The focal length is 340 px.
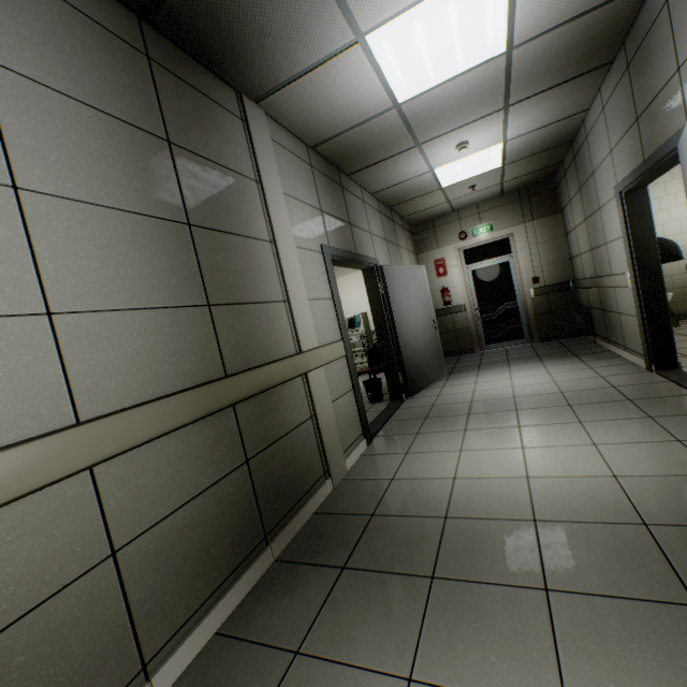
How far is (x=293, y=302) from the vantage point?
112 inches

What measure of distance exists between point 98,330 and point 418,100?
3455 millimetres

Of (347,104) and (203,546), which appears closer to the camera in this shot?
(203,546)

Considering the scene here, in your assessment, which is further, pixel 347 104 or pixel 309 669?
pixel 347 104

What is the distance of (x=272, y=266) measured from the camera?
2.72 metres

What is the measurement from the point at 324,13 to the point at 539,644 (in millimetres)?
3467

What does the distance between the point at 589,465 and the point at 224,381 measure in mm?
2511

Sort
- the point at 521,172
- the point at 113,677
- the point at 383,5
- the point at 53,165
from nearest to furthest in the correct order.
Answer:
the point at 113,677 < the point at 53,165 < the point at 383,5 < the point at 521,172

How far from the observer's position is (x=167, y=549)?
157 cm

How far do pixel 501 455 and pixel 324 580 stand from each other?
1726 mm

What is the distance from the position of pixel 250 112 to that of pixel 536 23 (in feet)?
7.69

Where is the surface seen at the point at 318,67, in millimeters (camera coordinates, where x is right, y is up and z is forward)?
(-193, 2117, 2631)

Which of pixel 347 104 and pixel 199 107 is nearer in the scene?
pixel 199 107

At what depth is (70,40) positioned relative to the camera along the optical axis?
5.22 feet

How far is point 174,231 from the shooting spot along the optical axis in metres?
1.93

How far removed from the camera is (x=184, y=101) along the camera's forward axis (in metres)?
2.18

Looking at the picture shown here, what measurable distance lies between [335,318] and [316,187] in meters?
1.46

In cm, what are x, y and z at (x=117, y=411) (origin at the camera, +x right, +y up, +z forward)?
(-94, -28, 143)

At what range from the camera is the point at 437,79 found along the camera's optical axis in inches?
122

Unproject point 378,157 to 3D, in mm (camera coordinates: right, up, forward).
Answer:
(440, 2351, 4336)

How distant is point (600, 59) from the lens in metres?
3.35

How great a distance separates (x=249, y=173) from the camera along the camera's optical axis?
268 centimetres

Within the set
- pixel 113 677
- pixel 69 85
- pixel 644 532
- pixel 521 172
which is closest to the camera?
pixel 113 677
